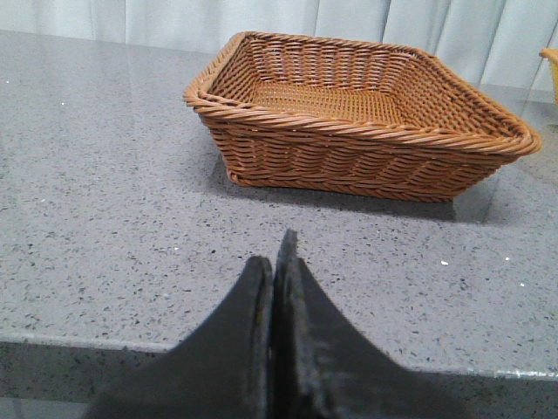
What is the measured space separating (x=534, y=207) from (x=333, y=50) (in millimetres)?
319

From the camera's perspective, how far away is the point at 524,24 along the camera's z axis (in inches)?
28.22

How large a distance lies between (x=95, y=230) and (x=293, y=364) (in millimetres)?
210

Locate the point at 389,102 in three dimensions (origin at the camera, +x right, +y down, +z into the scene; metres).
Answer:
(0.136, -0.108, 0.532)

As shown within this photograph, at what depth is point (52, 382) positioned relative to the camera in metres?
0.185

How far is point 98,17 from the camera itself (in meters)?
0.713

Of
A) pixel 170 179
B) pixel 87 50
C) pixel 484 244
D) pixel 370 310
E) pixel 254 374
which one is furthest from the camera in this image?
pixel 87 50

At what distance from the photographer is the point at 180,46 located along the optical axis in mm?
738

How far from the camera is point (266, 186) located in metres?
0.321

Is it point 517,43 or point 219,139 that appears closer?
point 219,139

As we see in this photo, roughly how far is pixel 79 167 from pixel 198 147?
9.7 cm

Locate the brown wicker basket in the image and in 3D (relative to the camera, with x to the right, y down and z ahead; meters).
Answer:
(357, 132), at (0.048, -0.035, 0.262)

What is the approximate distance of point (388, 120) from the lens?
0.469 meters

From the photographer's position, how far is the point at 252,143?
0.281 metres

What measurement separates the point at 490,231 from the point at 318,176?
4.89 inches

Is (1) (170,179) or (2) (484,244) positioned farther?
(1) (170,179)

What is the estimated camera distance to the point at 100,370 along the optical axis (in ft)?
0.603

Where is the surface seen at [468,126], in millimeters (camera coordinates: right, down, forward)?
(159, -54, 363)
